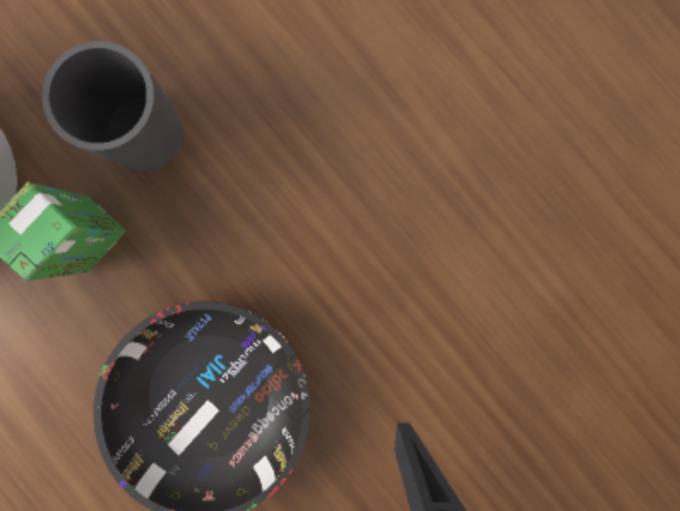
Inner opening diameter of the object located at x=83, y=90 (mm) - 31 mm
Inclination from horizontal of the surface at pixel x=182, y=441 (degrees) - 1°
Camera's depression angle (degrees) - 84°
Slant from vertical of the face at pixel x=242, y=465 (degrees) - 51°
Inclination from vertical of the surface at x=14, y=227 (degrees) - 90°
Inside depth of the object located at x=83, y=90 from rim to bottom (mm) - 54 mm
